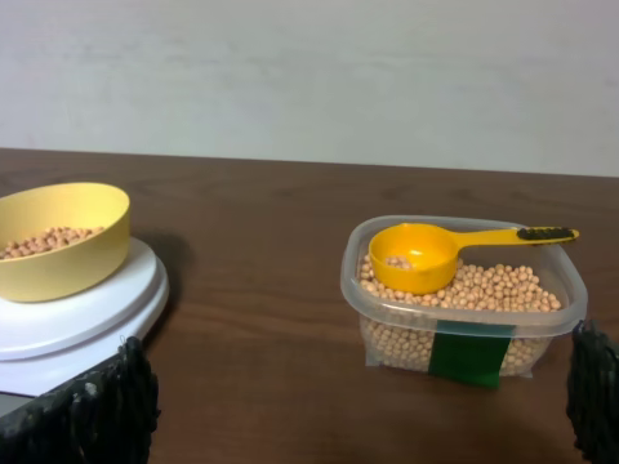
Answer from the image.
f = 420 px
1. In which direction and by how much should the end effector translate sideways to align with the bowl seen at (47,276) (centimeters)?
Just about 20.4 cm to the left.
2. If the gripper moves 6 cm in the direction it points, is it still short of the green label, or not? Yes or no?
yes
3. Which way is the green label, left or right of the gripper jaws?
right
4. For this frame, decide whether the end effector is aligned with the yellow scoop to within 5 cm. Yes or no?
no
5. how far left-right is the scale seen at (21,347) relative to the hand
Answer in centimeters.
It's 21.1 cm to the left.
